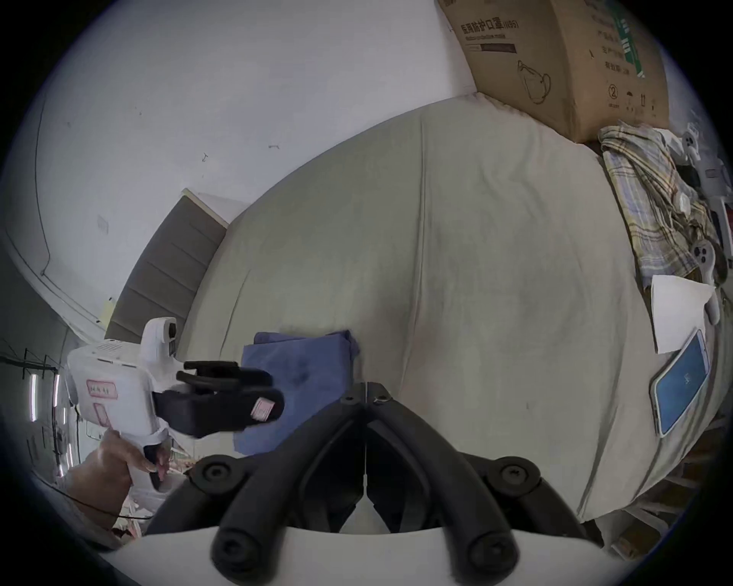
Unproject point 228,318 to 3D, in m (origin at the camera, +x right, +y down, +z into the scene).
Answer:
(-0.377, 0.069, 0.510)

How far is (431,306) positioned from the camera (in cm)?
25.6

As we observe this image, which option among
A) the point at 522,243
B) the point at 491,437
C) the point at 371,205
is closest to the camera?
the point at 491,437

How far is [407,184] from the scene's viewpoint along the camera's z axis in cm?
40.0

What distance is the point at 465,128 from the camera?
42.3 centimetres

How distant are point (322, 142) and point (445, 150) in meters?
0.655

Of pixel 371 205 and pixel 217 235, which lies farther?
pixel 217 235

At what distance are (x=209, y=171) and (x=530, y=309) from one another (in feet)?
4.528

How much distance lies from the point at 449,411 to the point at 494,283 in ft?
0.502

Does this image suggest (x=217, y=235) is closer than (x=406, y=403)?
No

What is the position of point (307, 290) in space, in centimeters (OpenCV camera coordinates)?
(-10.7, -0.5, 38.5)

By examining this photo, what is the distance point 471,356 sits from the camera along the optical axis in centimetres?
20.6

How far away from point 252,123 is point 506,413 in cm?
120.3

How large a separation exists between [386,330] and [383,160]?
46.7cm

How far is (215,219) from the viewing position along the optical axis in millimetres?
1045

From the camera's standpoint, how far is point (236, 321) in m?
0.476

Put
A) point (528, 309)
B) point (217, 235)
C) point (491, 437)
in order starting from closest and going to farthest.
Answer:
point (491, 437)
point (528, 309)
point (217, 235)

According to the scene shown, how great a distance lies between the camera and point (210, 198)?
98.0 centimetres

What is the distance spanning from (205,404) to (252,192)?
1.192 meters

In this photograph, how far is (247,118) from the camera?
2.138 ft

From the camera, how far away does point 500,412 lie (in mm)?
164

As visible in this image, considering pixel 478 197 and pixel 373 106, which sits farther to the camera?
pixel 373 106

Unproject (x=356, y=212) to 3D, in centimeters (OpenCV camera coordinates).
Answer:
(-2.2, -17.0, 43.3)
